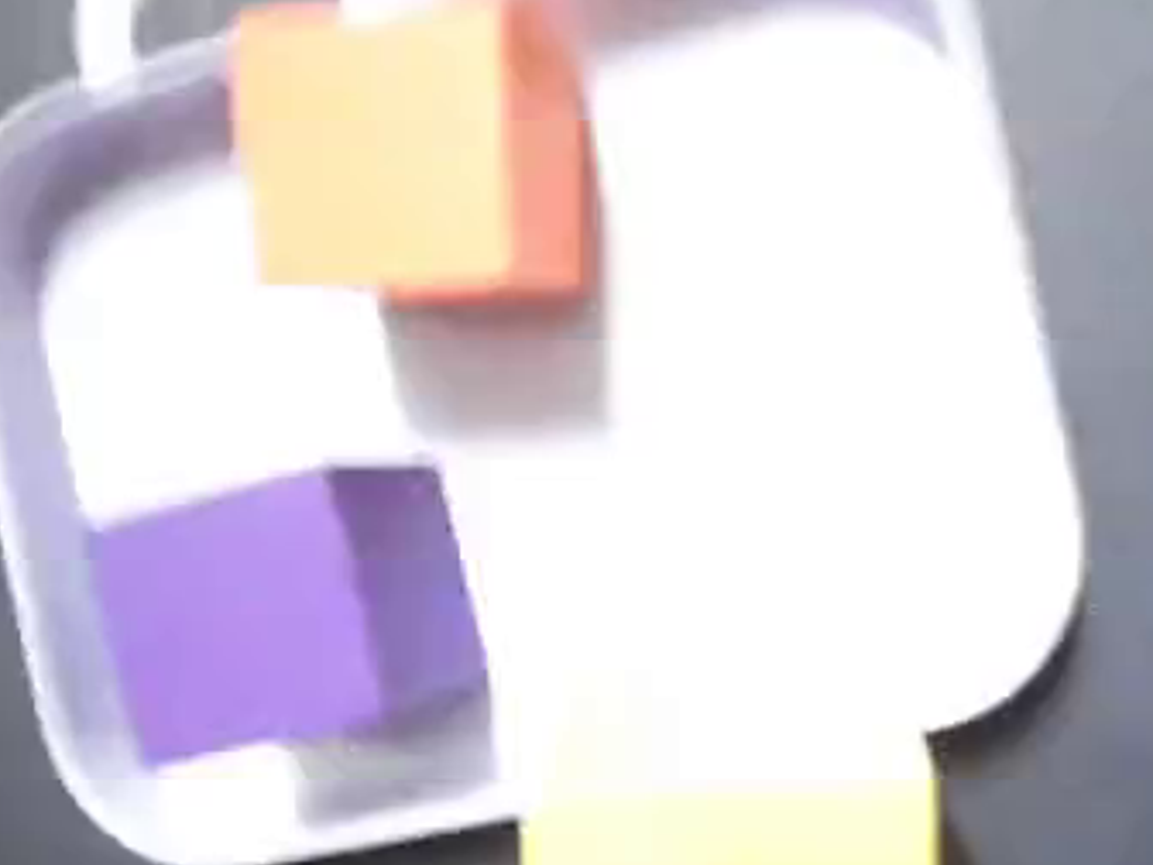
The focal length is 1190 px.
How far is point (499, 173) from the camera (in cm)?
11.6
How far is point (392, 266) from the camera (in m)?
0.12
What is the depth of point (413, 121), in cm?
11.7
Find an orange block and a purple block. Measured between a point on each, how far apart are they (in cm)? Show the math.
Orange block: pixel (413, 149), depth ≈ 11.7 cm
Purple block: pixel (300, 657), depth ≈ 11.5 cm
Difference in the image plane ≈ 5.1 cm
Depth difference = 11.7 − 11.5 = 0.2 cm
Total distance = √(difference in the image plane² + depth difference²) = √(5.1² + 0.2²) = 5.1 cm
